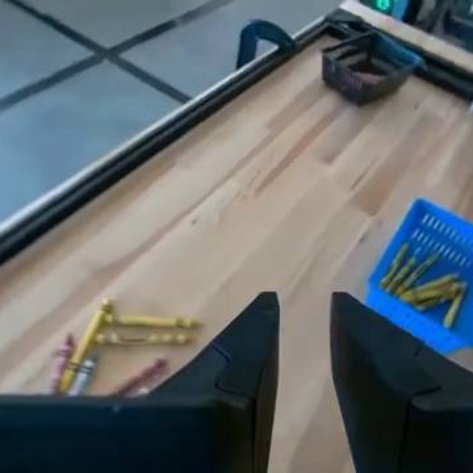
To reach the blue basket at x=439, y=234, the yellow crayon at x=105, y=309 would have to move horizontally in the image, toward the right.
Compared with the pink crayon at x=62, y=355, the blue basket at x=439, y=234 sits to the right in the photo.
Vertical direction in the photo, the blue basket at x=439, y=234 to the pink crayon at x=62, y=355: down.
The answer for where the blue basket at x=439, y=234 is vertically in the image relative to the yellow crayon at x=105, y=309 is up.
